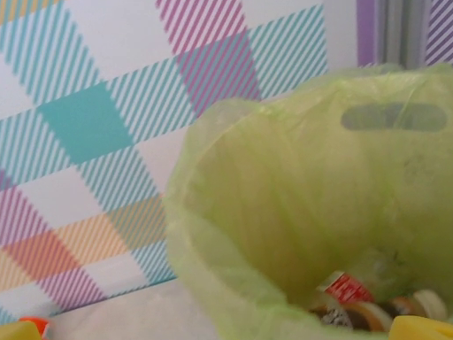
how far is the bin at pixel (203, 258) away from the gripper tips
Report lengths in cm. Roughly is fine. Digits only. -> 11
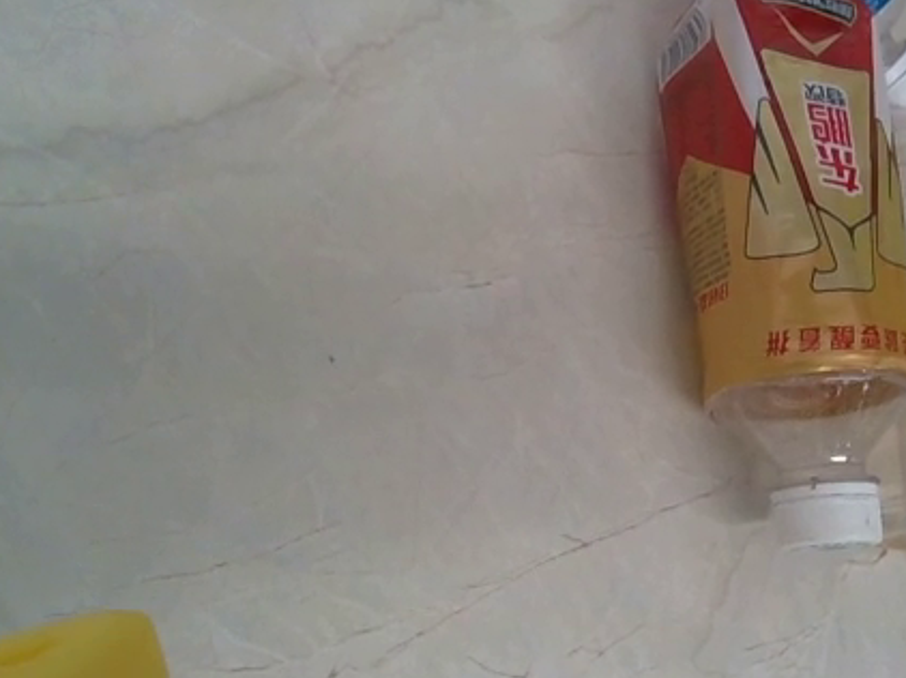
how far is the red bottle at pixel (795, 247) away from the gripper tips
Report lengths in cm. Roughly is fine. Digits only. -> 17
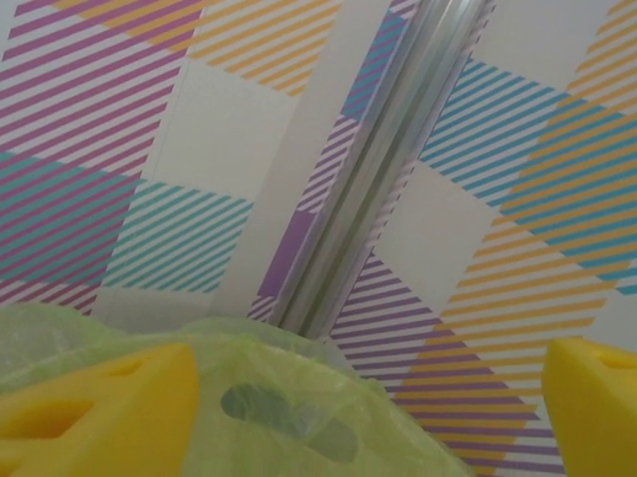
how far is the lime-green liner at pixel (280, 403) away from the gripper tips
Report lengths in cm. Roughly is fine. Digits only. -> 23
